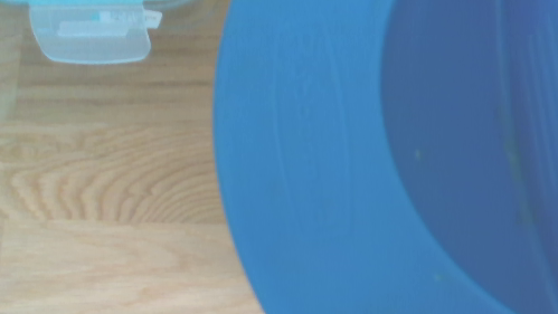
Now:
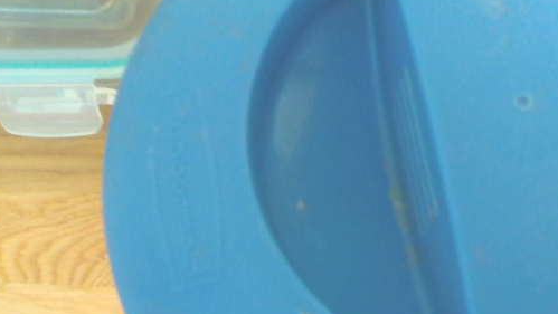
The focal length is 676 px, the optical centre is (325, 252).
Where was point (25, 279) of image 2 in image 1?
[69, 216]
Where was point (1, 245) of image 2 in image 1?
[40, 180]
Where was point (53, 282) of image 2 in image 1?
[99, 218]
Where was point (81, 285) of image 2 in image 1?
[129, 221]
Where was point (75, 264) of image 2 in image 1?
[121, 199]
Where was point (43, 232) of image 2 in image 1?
[84, 167]
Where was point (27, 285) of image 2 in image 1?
[72, 222]
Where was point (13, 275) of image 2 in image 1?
[56, 211]
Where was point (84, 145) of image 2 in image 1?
[120, 73]
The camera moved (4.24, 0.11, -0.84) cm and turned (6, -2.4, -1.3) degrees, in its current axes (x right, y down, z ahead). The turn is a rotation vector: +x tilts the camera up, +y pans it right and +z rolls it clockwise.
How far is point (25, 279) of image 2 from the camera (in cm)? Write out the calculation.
Same point in image 1: (69, 216)
Lens distortion: small
Without the rotation = (69, 216) rotated by (-6, 2.4, 1.3) degrees = (101, 281)
Parallax in x = 101 - 25 = 76 px
Pixels from centre = 101 - 325 = -224 px
Depth = (focal length * move right - pixels from centre * move ahead) / parallax = (676 * 4.24 - (-224) * (-0.84)) / 76 = (2866.24 - 188.16) / 76 = 2678.08 / 76 = 35.2 cm
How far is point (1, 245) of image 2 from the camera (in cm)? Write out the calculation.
Same point in image 1: (40, 180)
Lens distortion: small
Without the rotation = (40, 180) rotated by (-6, 2.4, 1.3) degrees = (75, 246)
Parallax in x = 75 - 1 = 74 px
Pixels from centre = 75 - 325 = -250 px
Depth = (focal length * move right - pixels from centre * move ahead) / parallax = (676 * 4.24 - (-250) * (-0.84)) / 74 = (2866.24 - 210) / 74 = 2656.24 / 74 = 35.9 cm
